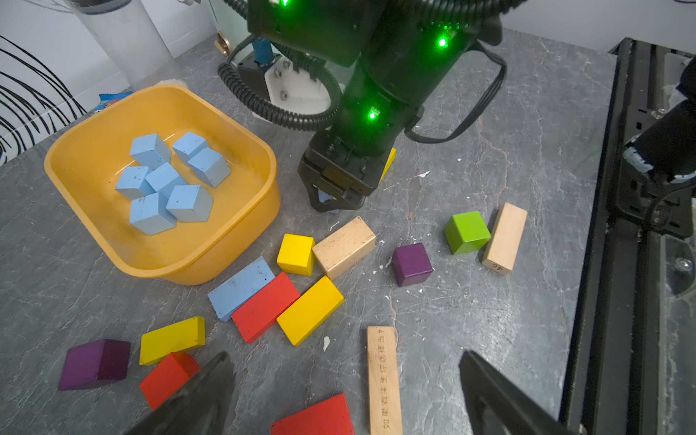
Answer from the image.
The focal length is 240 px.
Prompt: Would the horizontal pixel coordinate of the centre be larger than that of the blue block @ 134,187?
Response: Yes.

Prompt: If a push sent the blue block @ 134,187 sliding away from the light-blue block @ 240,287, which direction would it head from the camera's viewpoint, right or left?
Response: Left.

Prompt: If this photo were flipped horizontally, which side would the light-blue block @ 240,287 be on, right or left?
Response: Right.

